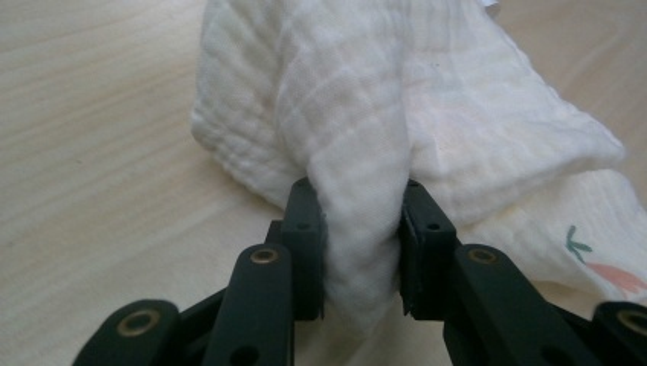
What's the range from the camera to the cloth at <397, 115>? Answer in a sentence.
The picture puts the cloth at <397, 115> at a depth of 91 mm.
How far does the point at <380, 78> lie from the point of view of this shot? Answer in a sentence.
The range from the camera to the point at <380, 78> is 89 mm.
depth check: the point at <333, 343> beyond the point at <461, 282>?
Yes.
